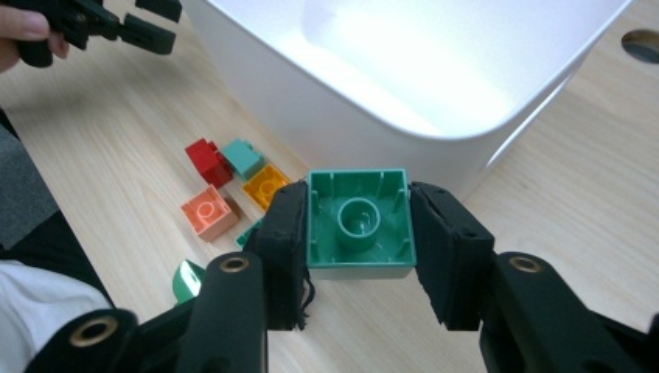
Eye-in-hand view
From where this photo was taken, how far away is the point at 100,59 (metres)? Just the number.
0.394
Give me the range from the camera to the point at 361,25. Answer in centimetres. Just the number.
36.2
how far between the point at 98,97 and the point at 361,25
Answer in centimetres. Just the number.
29.6
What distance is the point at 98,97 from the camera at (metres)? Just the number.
0.365
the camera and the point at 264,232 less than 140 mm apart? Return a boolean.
true
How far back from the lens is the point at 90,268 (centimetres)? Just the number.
34.0
